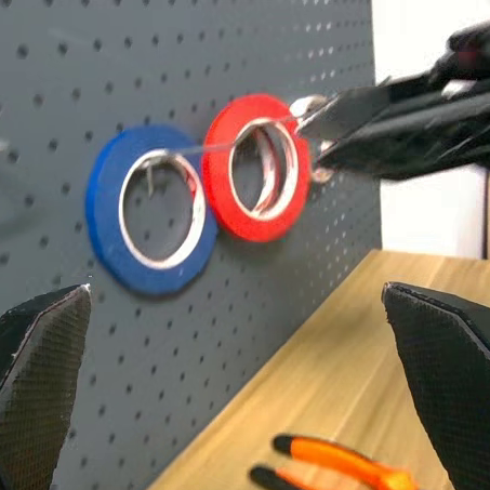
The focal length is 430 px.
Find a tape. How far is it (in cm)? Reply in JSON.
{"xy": [257, 110], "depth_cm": 33.6}
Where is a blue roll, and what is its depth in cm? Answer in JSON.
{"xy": [149, 276], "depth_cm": 28.6}
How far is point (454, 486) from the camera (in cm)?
7.4
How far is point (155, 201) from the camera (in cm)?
29.2
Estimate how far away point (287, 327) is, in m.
0.460
